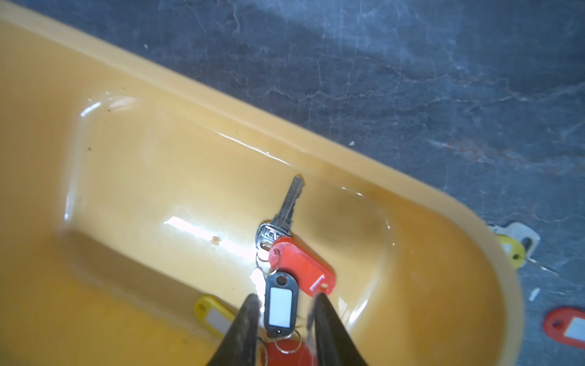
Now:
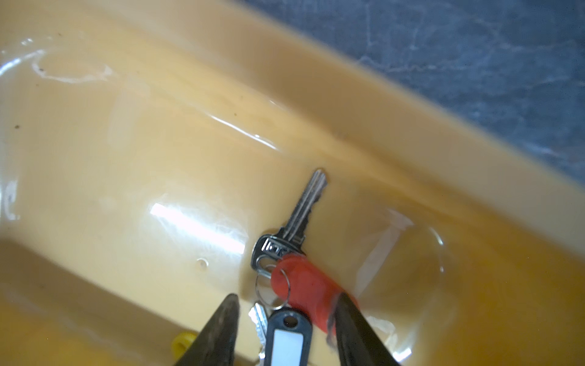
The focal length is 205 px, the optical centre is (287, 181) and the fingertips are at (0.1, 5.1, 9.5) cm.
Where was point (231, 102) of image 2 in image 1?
[233, 124]
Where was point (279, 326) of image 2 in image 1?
[273, 284]
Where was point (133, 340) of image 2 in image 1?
[165, 304]
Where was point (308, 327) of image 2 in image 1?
[295, 284]
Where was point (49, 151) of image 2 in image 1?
[110, 164]
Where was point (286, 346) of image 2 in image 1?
[280, 300]
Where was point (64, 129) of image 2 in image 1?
[122, 149]
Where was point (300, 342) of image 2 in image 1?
[290, 296]
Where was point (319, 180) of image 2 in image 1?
[298, 183]
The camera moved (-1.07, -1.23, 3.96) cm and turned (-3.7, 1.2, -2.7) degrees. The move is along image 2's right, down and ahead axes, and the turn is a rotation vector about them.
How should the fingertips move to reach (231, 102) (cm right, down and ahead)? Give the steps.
Same point in image 1: (233, 124)
Lens distortion: small
Corrected for the turn = (233, 124) rotated by (3.7, -1.2, 2.7) degrees = (230, 106)
Disparity in y = 106 - 102 = 4 px, too small to triangulate
Depth ≈ 8.2 cm
Right of the camera ≈ -2.2 cm
Down from the camera ≈ -3.0 cm
Offset = (right, down, depth) - fingertips = (-2.2, -3.0, 8.2) - (0.1, 5.1, 9.5) = (-2.3, -8.1, -1.3) cm
Between the fingers? no
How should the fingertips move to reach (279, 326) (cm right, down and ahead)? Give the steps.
Same point in image 1: (273, 284)
Lens distortion: small
Corrected for the turn = (273, 284) rotated by (3.7, -1.2, 2.7) degrees = (265, 267)
Disparity in y = 267 - 326 = -59 px
Pixels from centre = 267 - 181 = 86 px
Depth = (focal length * move down - pixels from centre * move ahead) / disparity = (205 * (-1.23) - 86 * 3.96) / (-59) = (-252.15 - 340.56) / (-59) = -592.71 / (-59) = 10.0 cm
Right of the camera ≈ -0.4 cm
Down from the camera ≈ 6.5 cm
Offset = (right, down, depth) - fingertips = (-0.4, 6.5, 10.0) - (0.1, 5.1, 9.5) = (-0.5, 1.4, 0.5) cm
Between the fingers? maybe
